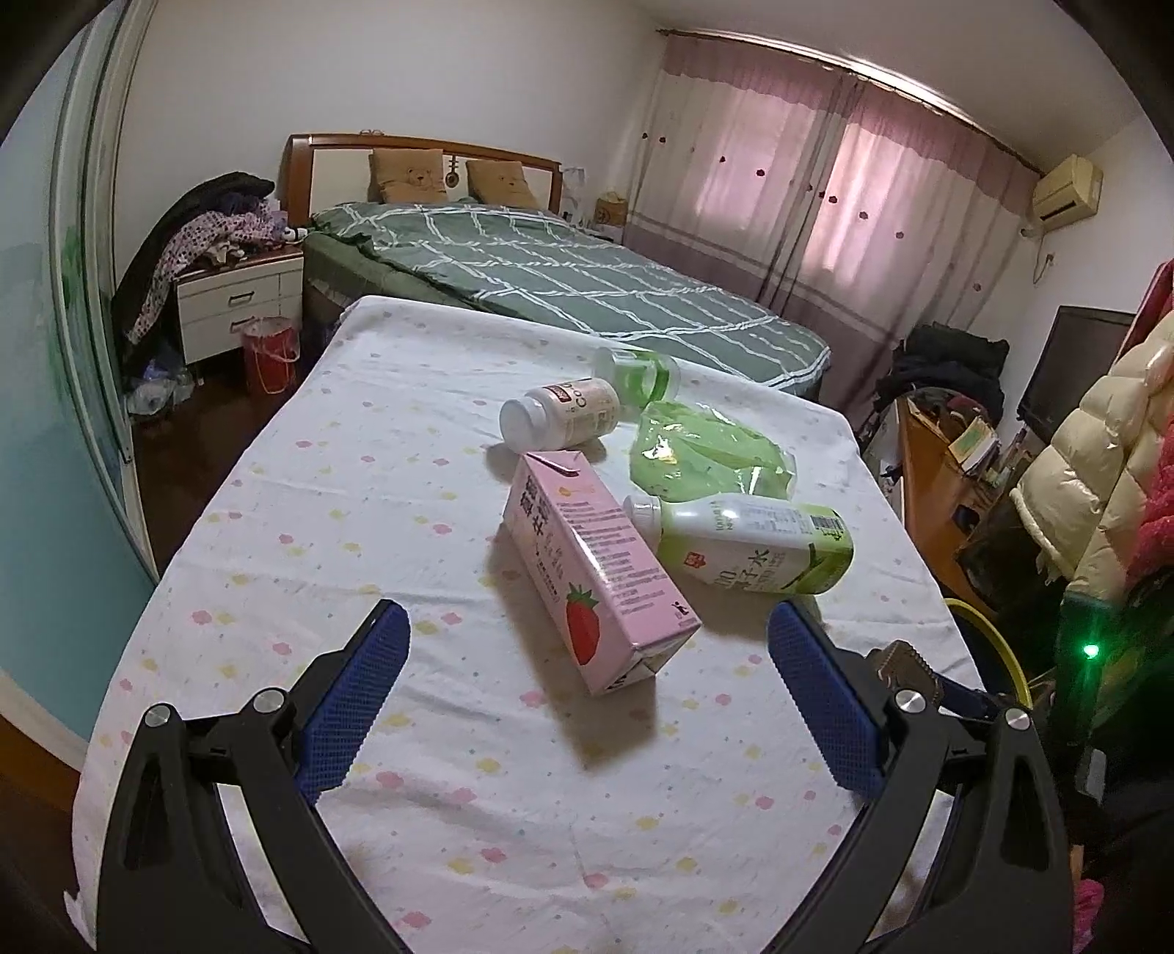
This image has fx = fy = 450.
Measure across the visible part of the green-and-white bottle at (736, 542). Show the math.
True span ≈ 5.7 cm
Edges: (731, 587), (743, 494)
Span in pixels = √((743 − 731)² + (587 − 494)²) = 94 px
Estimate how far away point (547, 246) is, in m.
2.009
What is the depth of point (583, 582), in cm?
19.4
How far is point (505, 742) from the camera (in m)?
0.170
